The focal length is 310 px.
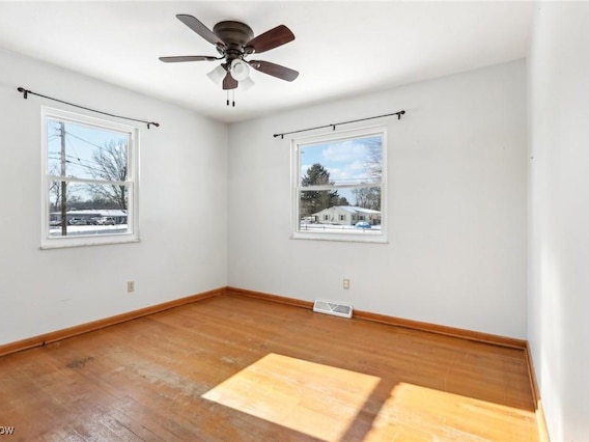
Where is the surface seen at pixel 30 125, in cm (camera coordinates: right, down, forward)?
(-240, -87, 280)

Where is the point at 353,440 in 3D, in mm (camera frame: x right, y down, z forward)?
(312, 1172, 1684)

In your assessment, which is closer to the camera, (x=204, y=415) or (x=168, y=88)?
(x=204, y=415)

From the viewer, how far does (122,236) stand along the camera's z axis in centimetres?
357

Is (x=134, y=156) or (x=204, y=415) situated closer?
(x=204, y=415)

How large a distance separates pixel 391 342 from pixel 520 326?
1133 mm

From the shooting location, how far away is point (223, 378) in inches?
91.2

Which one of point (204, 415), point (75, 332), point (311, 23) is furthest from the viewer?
point (75, 332)

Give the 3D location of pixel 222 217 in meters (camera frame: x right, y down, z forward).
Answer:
(-1.12, -0.06, 4.82)

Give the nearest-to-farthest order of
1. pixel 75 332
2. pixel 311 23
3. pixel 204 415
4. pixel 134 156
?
pixel 204 415
pixel 311 23
pixel 75 332
pixel 134 156

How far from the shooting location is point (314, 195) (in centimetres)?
422

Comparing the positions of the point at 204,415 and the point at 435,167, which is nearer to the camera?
the point at 204,415

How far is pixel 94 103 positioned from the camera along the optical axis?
326cm

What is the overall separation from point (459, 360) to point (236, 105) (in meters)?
3.68

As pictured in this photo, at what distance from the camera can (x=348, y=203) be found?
3.92m

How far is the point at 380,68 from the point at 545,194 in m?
1.90

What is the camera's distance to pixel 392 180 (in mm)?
3503

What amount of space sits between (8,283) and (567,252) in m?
3.82

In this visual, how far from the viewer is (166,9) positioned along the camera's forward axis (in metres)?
2.13

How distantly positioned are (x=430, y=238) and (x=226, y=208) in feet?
9.77

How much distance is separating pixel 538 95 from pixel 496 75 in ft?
3.70

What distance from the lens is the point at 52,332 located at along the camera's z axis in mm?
2922

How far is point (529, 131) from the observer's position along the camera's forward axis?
2.59 m
